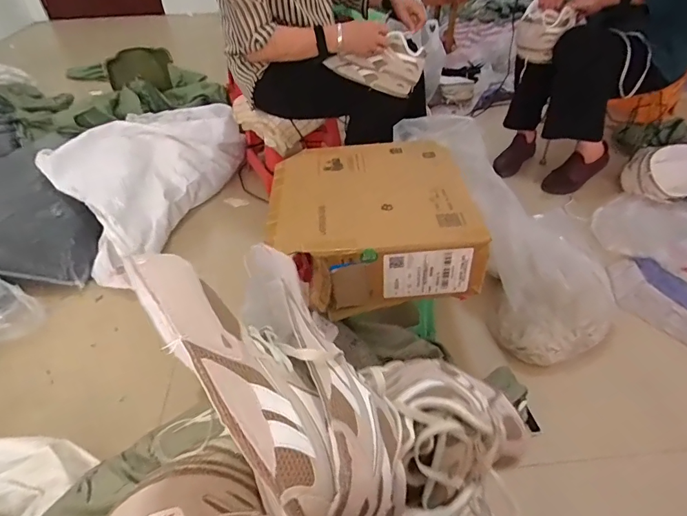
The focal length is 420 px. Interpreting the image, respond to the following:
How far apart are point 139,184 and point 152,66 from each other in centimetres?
93.1

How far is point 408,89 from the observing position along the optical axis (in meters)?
1.179

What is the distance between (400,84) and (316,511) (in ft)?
3.578

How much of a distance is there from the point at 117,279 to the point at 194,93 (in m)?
1.051

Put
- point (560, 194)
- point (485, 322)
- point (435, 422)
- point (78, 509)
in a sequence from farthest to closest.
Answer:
1. point (560, 194)
2. point (485, 322)
3. point (78, 509)
4. point (435, 422)

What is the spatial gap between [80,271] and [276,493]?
43.16 inches

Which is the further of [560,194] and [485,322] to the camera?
[560,194]

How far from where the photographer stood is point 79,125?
1424mm

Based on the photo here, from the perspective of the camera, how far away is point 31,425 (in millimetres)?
885

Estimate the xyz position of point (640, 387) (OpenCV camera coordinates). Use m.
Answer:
(0.647, 0.282, 0.905)

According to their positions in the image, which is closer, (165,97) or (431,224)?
(431,224)

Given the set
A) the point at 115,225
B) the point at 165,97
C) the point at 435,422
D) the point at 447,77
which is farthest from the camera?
the point at 447,77

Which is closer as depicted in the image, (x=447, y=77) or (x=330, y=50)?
(x=330, y=50)

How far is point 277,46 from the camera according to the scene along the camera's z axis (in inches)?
40.55

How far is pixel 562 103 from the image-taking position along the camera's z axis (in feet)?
4.496

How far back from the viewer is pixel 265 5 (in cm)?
102.4

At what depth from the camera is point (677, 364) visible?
0.911 metres

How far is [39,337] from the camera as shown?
1.019 meters

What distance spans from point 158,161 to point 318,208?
81.2cm

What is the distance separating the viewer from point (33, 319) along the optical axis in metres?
1.038

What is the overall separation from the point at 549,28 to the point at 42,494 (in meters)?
1.630

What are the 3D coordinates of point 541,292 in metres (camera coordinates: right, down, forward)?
(0.424, 0.074, 0.895)

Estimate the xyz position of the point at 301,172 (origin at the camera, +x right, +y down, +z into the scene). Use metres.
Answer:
(-0.087, -0.179, 0.899)
